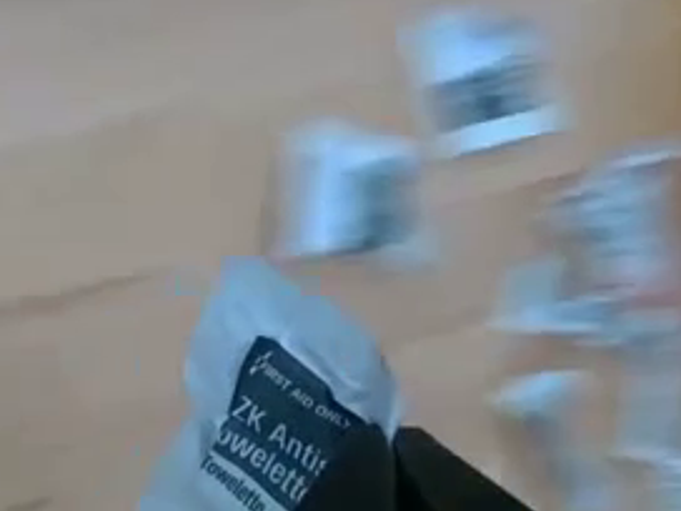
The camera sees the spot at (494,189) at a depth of 0.324 m.
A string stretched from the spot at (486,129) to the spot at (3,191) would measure 0.182 m.
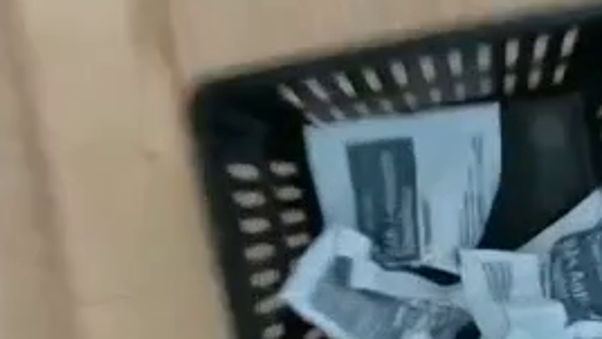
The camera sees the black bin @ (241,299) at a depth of 0.178 m.
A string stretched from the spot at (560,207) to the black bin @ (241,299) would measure 0.096 m.
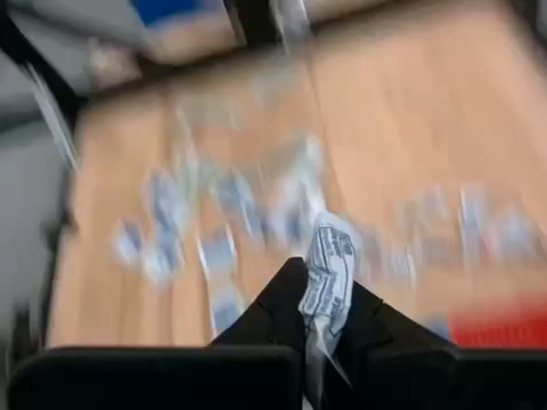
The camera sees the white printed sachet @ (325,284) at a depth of 0.084 m.
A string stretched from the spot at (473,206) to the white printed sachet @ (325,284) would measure 0.398 m.
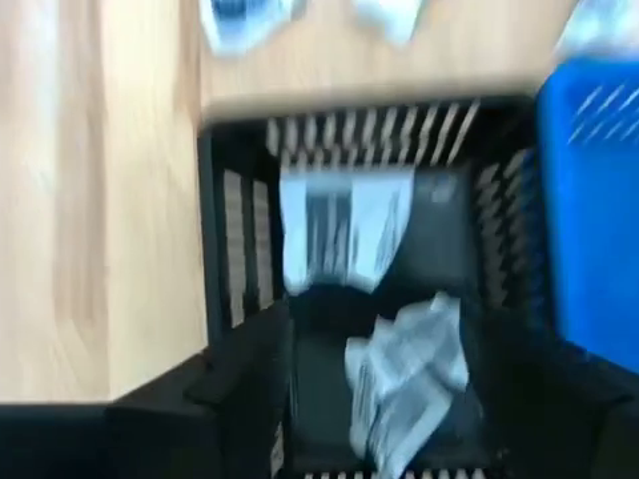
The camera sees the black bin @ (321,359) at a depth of 0.185 m.
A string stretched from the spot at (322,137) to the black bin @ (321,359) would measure 0.094 m.
